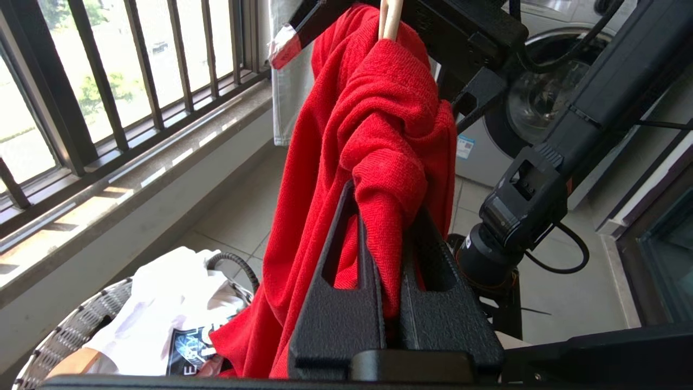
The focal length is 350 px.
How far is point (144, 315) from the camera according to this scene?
0.586m

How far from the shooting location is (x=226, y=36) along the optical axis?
1212mm

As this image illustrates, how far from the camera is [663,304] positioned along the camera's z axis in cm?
103.0

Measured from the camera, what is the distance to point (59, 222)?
788 millimetres

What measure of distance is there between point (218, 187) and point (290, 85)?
56.1 cm

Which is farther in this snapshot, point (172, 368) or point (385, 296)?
point (172, 368)

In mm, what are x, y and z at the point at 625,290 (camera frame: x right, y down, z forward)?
(977, 316, 1220)

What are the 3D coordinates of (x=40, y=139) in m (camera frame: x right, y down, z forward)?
(-0.688, -0.137, 0.781)

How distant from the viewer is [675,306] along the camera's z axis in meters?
1.018

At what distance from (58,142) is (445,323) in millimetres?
992

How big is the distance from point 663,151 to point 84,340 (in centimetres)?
176.1

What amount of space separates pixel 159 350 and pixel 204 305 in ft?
0.298

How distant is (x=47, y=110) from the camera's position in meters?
0.730

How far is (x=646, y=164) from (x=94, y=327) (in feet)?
5.756

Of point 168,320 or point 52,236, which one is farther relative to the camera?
point 52,236

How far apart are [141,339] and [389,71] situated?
0.637 meters

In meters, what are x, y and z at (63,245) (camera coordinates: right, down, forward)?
(-0.608, 0.097, 0.745)

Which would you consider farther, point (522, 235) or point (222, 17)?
point (222, 17)

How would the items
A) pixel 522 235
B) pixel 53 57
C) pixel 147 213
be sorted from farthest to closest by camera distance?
pixel 147 213 → pixel 53 57 → pixel 522 235

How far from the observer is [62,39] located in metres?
0.734

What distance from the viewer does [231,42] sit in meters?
1.243

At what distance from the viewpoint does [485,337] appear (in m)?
0.070

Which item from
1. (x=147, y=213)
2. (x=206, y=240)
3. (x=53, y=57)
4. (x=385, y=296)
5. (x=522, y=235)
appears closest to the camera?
(x=385, y=296)
